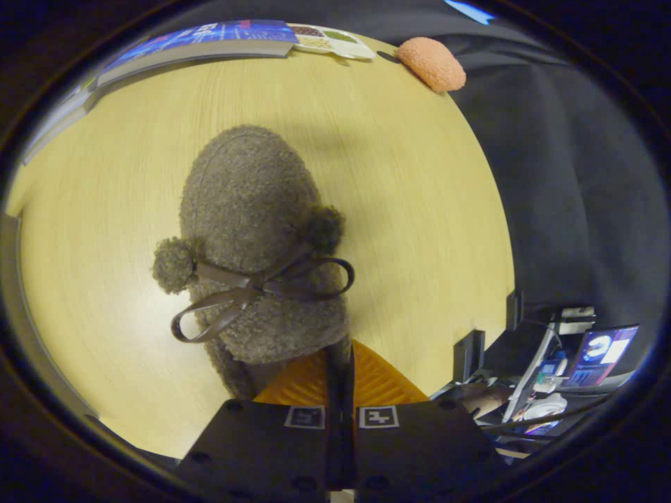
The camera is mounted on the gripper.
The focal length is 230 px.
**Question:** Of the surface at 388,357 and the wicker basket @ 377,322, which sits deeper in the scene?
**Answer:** not in frame

